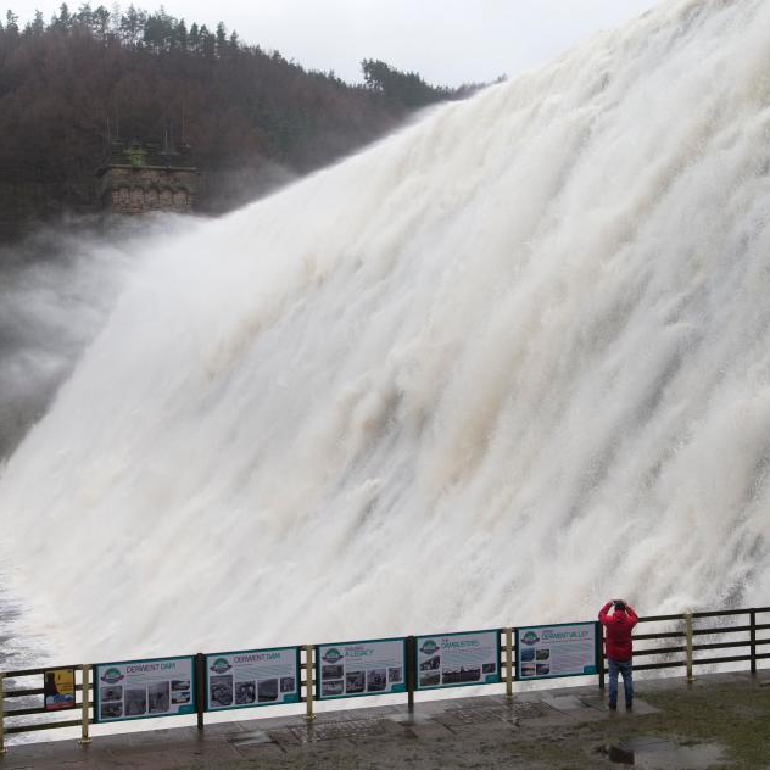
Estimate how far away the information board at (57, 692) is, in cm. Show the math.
Endpoints: (59, 668), (59, 710)
True size: about 39.3 cm
Size in the image = 710 - 668 = 42 px
Focal length: about 1150 px
Distance from the camera = focal length * true size / size in the image = 1150 * 39.3 / 42 = 1076.1 cm
